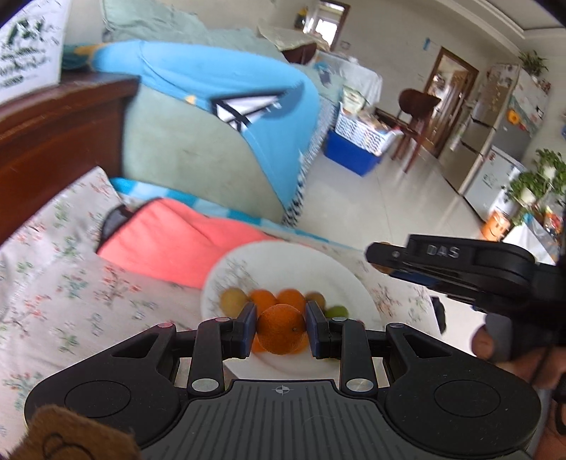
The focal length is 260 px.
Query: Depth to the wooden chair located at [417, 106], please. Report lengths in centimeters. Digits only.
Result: 200.4
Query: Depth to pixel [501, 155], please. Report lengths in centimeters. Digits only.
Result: 187.1
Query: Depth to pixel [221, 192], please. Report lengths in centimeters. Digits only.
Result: 42.0
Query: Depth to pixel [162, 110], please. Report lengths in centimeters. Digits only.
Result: 34.8
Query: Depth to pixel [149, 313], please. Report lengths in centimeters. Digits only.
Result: 23.3
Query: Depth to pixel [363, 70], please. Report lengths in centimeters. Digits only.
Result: 190.6
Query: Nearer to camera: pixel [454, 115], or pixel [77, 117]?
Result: pixel [77, 117]
